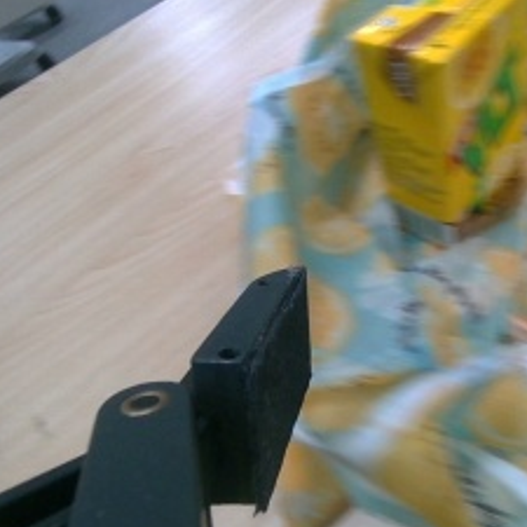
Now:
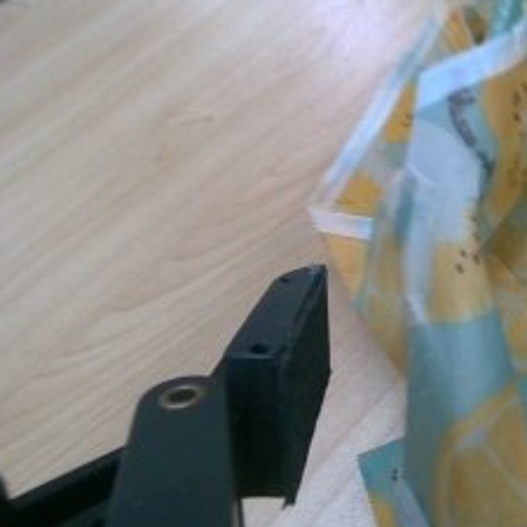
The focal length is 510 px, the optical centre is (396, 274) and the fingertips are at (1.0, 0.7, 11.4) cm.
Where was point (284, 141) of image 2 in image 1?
[220, 158]
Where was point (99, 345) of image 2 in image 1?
[82, 290]
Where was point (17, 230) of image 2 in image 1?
[29, 226]
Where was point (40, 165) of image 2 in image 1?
[49, 184]
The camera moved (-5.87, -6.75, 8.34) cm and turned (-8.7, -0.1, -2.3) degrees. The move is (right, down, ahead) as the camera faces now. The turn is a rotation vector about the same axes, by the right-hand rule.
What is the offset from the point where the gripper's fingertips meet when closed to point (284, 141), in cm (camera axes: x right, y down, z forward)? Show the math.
Same point in image 1: (220, 158)
Lens distortion: small
With the camera's turn undone = (220, 158) rotated by (8.7, 0.1, 2.3) degrees = (219, 66)
Parallax in y = 66 - 141 = -75 px
Pixels from centre = 66 - 274 = -208 px
Depth = (focal length * move down - pixels from centre * move ahead) / parallax = (510 * (-6.75) - (-208) * 8.34) / (-75) = (-3442.5 - (-1734.72)) / (-75) = -1707.78 / (-75) = 22.8 cm
Right of the camera = (x - centre x) * depth / focal length = (284 - 396) * 22.8 / 510 = -5.0 cm
Down from the camera = (y - centre y) * depth / focal length = (141 - 274) * 22.8 / 510 = -5.9 cm
Offset = (right, down, depth) - fingertips = (-5.0, -5.9, 22.8) - (1.0, 0.7, 11.4) = (-6.0, -6.6, 11.4) cm
Is that point where the fingertips would close? no
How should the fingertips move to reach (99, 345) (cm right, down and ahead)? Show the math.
Same point in image 1: (82, 290)
Lens distortion: small
With the camera's turn undone = (82, 290) rotated by (8.7, 0.1, 2.3) degrees = (82, 200)
Parallax in y = 200 - 345 = -145 px
Pixels from centre = 200 - 274 = -74 px
Depth = (focal length * move down - pixels from centre * move ahead) / parallax = (510 * (-6.75) - (-74) * 8.34) / (-145) = (-3442.5 - (-617.16)) / (-145) = -2825.34 / (-145) = 19.5 cm
Right of the camera = (x - centre x) * depth / focal length = (99 - 396) * 19.5 / 510 = -11.4 cm
Down from the camera = (y - centre y) * depth / focal length = (345 - 274) * 19.5 / 510 = 2.7 cm
Offset = (right, down, depth) - fingertips = (-11.4, 2.7, 19.5) - (1.0, 0.7, 11.4) = (-12.4, 2.0, 8.1) cm
Is that point where the fingertips would close? no
